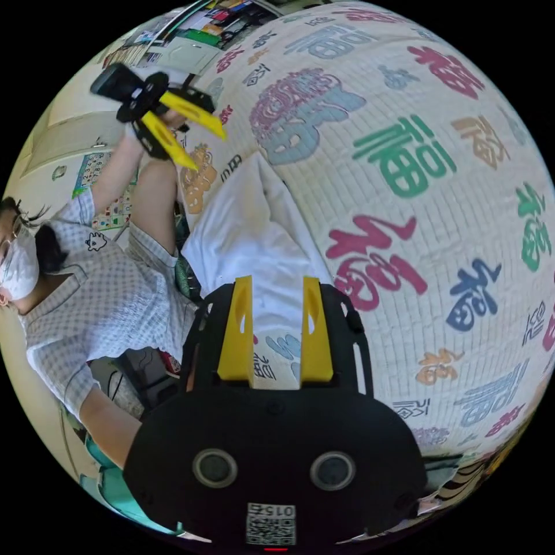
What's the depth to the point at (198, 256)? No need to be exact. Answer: 37 centimeters
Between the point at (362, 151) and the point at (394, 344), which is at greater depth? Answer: the point at (394, 344)
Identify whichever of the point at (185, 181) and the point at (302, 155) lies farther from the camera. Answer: the point at (185, 181)
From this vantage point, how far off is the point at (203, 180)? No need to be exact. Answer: 34 centimeters
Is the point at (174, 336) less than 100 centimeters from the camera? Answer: yes
